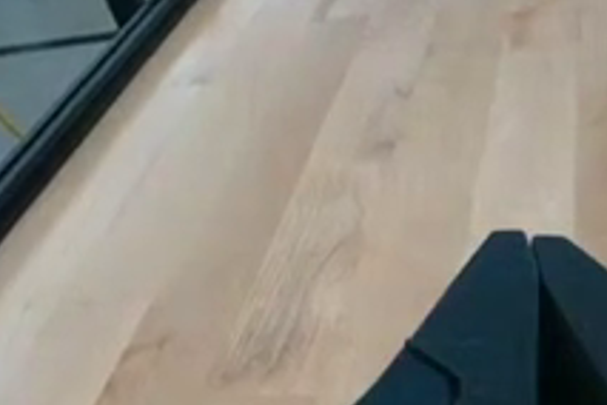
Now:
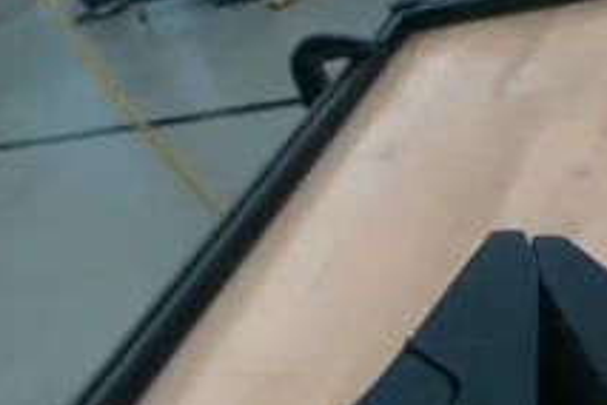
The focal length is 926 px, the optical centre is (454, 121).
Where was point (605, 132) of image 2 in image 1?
[429, 53]
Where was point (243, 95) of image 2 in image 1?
[66, 27]
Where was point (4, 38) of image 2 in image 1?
out of view
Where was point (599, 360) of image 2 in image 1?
on the gripper
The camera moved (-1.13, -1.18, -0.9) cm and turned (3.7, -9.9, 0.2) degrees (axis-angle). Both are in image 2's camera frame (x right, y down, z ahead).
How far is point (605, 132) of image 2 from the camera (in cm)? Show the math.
Match in image 1: (429, 53)
Lens distortion: small
With the camera's turn undone = (429, 53) rotated by (-3.7, 9.9, -0.2) degrees = (590, 112)
Parallax in y = 112 - 132 = -20 px
Pixels from centre = 112 - 121 = -9 px
Depth = (focal length * move down - pixels from centre * move ahead) / parallax = (926 * (-1.18) - (-9) * (-0.9)) / (-20) = (-1092.68 - 8.1) / (-20) = -1100.78 / (-20) = 55.0 cm
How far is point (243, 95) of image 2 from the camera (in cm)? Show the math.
Match in image 1: (66, 27)
Lens distortion: small
With the camera's turn undone = (66, 27) rotated by (-3.7, 9.9, -0.2) degrees = (244, 92)
Parallax in y = 92 - 95 = -3 px, too small to triangulate
Depth: about 326.4 cm
